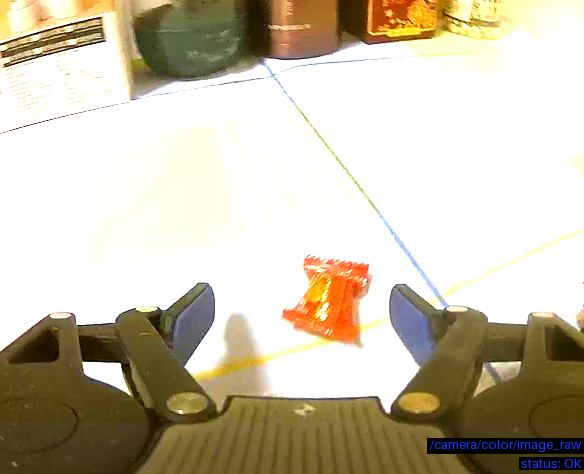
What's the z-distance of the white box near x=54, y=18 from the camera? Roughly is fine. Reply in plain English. In camera coordinates, the white box near x=54, y=18 has a depth of 261 mm.
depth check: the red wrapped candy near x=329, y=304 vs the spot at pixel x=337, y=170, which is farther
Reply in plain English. Between the red wrapped candy near x=329, y=304 and the spot at pixel x=337, y=170, the object deeper in the scene is the spot at pixel x=337, y=170.
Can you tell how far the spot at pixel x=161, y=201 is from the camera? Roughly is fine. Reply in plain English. The camera is separated from the spot at pixel x=161, y=201 by 244 mm.
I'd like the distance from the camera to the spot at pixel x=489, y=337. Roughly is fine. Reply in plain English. In camera coordinates, the spot at pixel x=489, y=337 has a depth of 90 mm.
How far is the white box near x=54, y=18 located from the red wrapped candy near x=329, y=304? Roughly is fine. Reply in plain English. Between the white box near x=54, y=18 and the red wrapped candy near x=329, y=304, the distance is 324 mm.
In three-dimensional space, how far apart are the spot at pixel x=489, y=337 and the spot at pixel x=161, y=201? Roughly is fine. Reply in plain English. The vector from the spot at pixel x=489, y=337 to the spot at pixel x=161, y=201 has a length of 208 mm.
